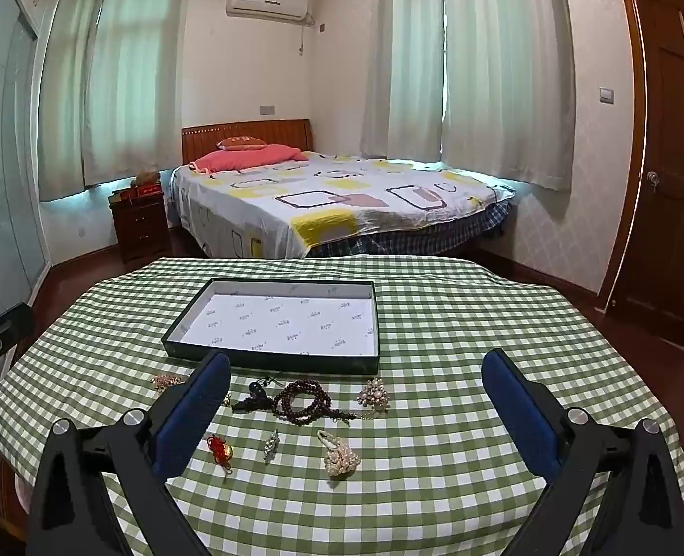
Does the gap between the lens and pixel x=410, y=143 exceed 4.6 meters?
Answer: No
In this picture, how far from the camera is pixel x=208, y=95? Use m. Leave out the unit.
Answer: 2.2
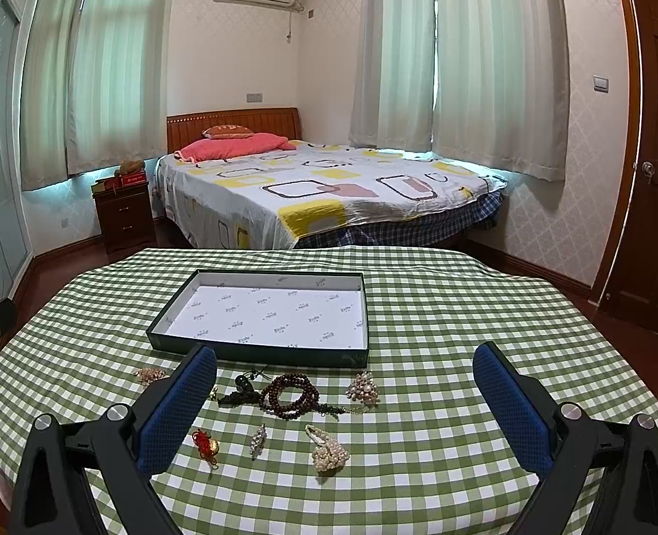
Does the gap between the lens and pixel x=470, y=231 exceed 3 meters?
Answer: No
In this picture, how far from the camera is pixel x=513, y=84? Use m. Leave out the unit.
Answer: 1.3
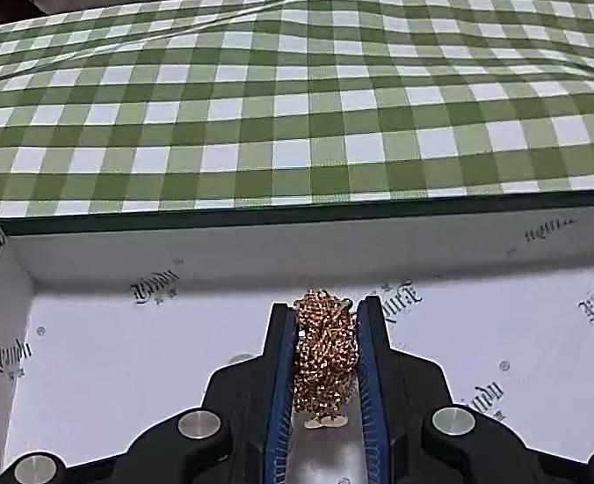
Does the gap between the lens and pixel x=349, y=423 exceed 0.21 meters?
Answer: No
In this picture, how far from the camera is pixel x=238, y=185? Use m. Leave out the unit.
Answer: 0.2
